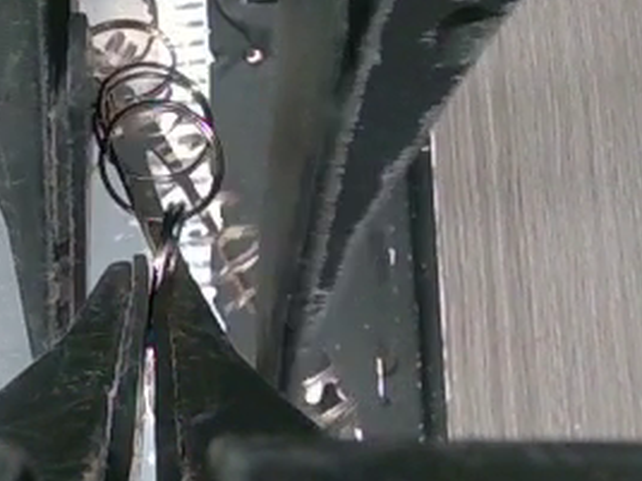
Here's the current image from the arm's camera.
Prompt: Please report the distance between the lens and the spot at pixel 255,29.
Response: 0.496 m

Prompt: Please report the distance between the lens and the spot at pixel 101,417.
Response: 0.085 m

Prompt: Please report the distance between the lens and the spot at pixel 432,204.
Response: 0.480 m

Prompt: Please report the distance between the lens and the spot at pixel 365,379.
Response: 0.476 m

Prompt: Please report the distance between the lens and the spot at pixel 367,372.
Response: 0.476 m

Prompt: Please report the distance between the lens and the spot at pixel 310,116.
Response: 0.136 m

